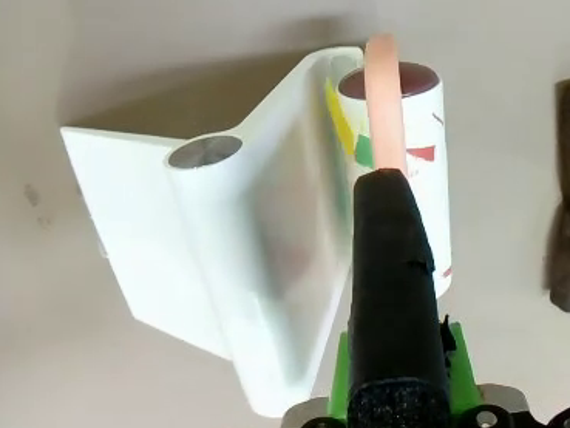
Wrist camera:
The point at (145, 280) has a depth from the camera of 0.246 m.
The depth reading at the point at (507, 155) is 0.303 m.
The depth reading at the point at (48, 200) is 0.242 m.
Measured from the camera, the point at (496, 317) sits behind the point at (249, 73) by 0.121 m.
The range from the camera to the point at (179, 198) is 0.166 m.
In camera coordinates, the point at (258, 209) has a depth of 0.171 m.
